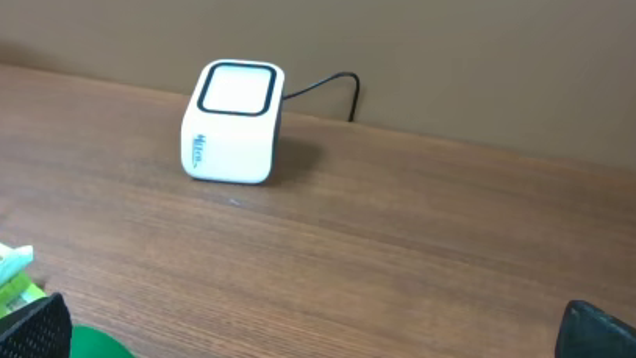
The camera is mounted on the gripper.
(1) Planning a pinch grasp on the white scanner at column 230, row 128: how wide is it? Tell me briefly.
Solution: Measured across, the white scanner at column 230, row 128 comes to 9.2 centimeters.
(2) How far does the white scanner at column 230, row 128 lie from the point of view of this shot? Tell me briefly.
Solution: Along the camera's viewing axis, the white scanner at column 230, row 128 is 47.9 centimeters out.
